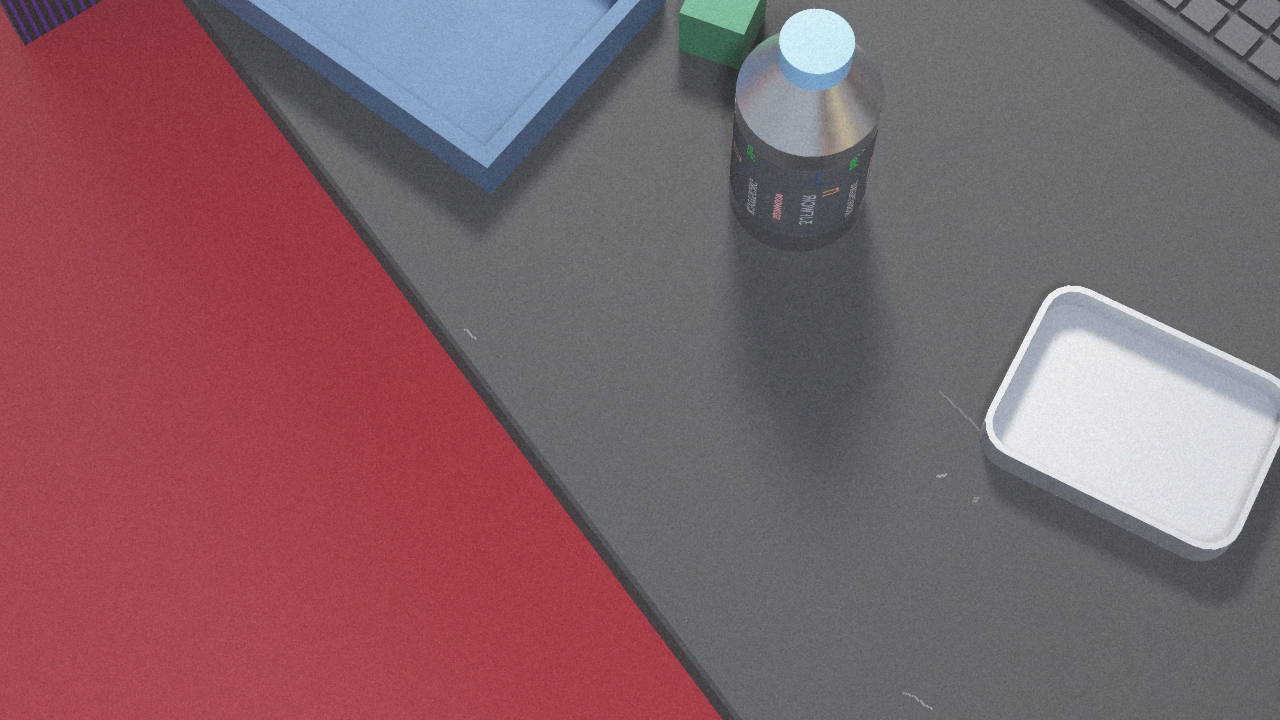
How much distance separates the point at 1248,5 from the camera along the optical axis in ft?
3.11

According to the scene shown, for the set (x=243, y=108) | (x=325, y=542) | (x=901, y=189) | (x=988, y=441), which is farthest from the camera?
(x=243, y=108)

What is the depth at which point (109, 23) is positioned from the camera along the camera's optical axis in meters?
2.01

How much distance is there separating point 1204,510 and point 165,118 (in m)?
1.33

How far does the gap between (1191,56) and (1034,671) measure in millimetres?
303

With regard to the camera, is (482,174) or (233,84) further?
(233,84)

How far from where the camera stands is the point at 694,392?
89.4 centimetres

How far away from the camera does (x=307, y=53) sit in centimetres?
94.6

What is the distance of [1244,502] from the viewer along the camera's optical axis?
33.88 inches

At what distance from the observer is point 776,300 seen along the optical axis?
0.91 m

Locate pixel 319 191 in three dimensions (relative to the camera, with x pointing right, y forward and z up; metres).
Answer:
(-0.303, 1.936, 0.159)

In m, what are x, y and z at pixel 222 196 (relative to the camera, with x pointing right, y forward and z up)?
(-0.394, 1.935, 0.154)

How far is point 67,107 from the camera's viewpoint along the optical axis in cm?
197.3

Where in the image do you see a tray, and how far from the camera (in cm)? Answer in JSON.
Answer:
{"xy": [1135, 423], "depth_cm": 88.4}

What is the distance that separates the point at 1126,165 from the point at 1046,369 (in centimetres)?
11.1

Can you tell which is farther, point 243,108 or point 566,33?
point 243,108

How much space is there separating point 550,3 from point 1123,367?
1.031ft

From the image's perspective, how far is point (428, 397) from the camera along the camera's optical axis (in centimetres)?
185.5
